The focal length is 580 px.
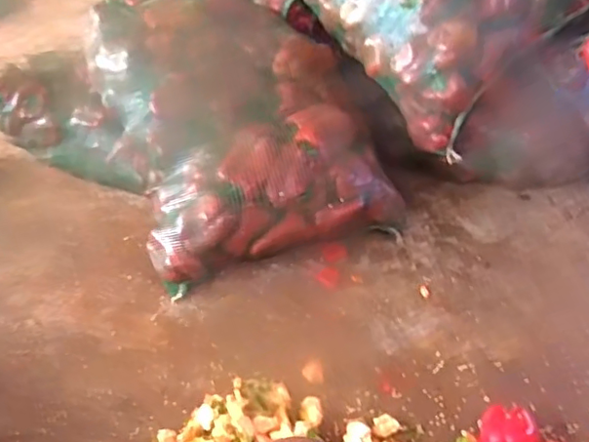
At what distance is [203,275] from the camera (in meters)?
1.11

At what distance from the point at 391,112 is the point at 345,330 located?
620 millimetres

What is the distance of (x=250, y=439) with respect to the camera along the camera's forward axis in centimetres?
80.7

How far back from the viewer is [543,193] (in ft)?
4.57

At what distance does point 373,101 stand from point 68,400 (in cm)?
97.5

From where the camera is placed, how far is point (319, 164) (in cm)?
117.5

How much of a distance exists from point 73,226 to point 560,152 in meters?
1.11

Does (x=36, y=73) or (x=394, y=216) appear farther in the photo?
(x=36, y=73)

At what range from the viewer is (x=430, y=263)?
3.939 feet

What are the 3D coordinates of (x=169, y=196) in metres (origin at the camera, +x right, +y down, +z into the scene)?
(-0.254, -0.048, 1.145)

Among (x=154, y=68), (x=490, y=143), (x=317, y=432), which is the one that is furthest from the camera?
(x=490, y=143)

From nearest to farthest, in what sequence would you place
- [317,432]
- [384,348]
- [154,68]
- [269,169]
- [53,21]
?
[317,432] < [384,348] < [269,169] < [154,68] < [53,21]

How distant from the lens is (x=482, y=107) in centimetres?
136.7

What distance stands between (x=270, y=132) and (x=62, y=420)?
659mm

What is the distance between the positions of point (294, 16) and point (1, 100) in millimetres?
755

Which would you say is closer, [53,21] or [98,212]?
[98,212]

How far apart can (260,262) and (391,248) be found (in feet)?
0.89

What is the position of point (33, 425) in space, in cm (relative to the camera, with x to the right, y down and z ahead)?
(-44.3, 34.8, 91.5)

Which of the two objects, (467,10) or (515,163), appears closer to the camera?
(467,10)

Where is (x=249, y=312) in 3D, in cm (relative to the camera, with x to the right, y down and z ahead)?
(-8.9, 17.6, 109.0)

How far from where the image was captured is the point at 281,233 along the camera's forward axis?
1.16 m

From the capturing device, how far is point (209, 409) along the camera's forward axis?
0.87m

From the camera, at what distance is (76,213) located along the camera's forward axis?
1.35 m
